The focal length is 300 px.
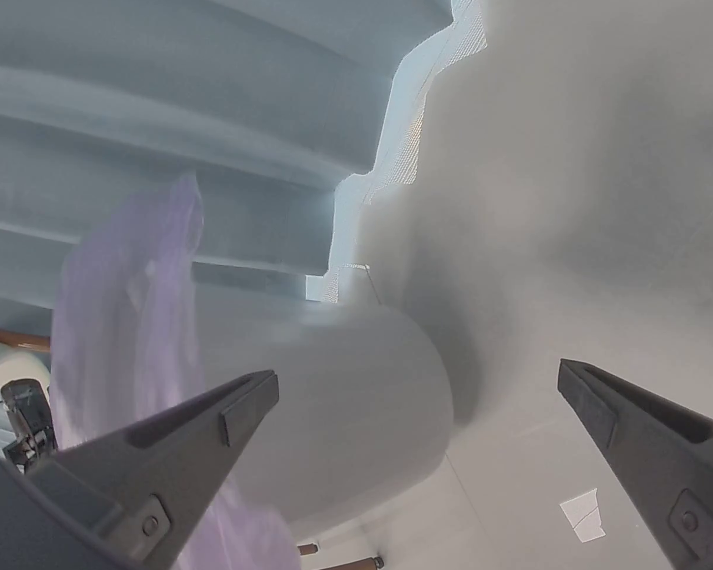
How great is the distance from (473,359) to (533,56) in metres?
0.32

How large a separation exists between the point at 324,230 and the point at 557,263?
0.43 metres

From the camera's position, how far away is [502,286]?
26.2 cm

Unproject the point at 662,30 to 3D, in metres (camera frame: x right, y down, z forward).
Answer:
(0.227, -0.186, 0.102)

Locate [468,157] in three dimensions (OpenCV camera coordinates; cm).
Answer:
(12.4, -14.3, 30.7)

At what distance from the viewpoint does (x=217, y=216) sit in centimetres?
48.3

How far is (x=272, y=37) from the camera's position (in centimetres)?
31.0

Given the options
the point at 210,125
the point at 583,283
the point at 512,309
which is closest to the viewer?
the point at 583,283

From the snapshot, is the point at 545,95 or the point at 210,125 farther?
the point at 210,125

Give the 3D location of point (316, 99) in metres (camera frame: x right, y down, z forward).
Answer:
(-0.065, -0.252, 0.376)

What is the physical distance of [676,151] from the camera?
4.65 inches

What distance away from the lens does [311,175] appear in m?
0.47

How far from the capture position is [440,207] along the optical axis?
1.143 ft

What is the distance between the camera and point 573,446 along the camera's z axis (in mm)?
191

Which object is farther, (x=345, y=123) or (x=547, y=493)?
(x=345, y=123)

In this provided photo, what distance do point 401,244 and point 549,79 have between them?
0.910 ft

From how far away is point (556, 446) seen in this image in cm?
20.3

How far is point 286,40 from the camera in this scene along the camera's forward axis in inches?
12.44

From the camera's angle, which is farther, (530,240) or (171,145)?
(171,145)

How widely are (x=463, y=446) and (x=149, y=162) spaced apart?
1.799ft

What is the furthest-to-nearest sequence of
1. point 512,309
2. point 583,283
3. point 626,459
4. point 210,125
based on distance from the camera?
point 210,125
point 512,309
point 583,283
point 626,459

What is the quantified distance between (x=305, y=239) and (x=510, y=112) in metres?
0.41

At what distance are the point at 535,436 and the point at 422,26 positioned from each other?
47.7cm
